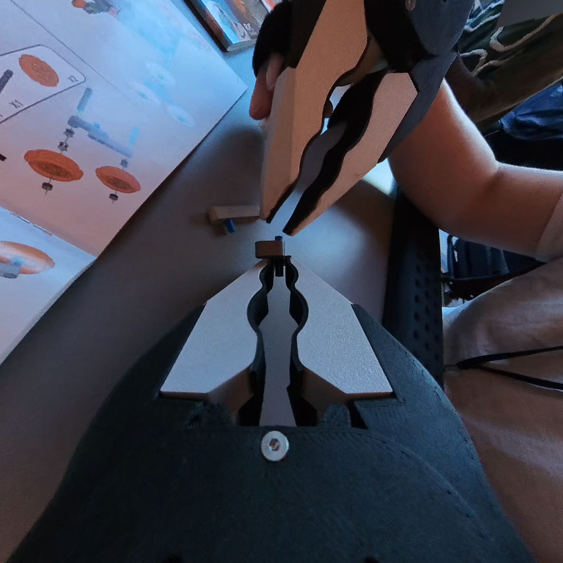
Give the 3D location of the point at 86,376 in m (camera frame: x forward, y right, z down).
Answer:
(0.094, -0.077, 0.038)

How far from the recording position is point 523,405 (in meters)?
0.250

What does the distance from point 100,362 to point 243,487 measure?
86 mm

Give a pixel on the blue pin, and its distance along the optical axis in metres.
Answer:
(278, 269), 0.137 metres

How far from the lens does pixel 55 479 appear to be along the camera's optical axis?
0.083 metres

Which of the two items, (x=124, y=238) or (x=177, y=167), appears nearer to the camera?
(x=124, y=238)

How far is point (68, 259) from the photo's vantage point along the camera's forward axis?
92 mm

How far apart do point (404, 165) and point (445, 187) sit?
5.9 centimetres

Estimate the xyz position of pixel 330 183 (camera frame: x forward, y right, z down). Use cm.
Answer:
(12.5, 2.6, -5.2)

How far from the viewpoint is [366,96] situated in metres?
0.121

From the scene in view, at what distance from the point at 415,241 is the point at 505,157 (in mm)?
1105

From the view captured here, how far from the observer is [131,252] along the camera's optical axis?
114 millimetres

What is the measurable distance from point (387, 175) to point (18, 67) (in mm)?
368

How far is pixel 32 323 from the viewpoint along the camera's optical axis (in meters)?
0.078

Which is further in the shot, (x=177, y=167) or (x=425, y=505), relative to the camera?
(x=177, y=167)

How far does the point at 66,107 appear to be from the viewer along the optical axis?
0.349 ft

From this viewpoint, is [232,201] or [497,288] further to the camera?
[497,288]

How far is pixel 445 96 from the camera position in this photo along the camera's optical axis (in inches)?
9.26

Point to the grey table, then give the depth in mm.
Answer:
(152, 289), 116 mm
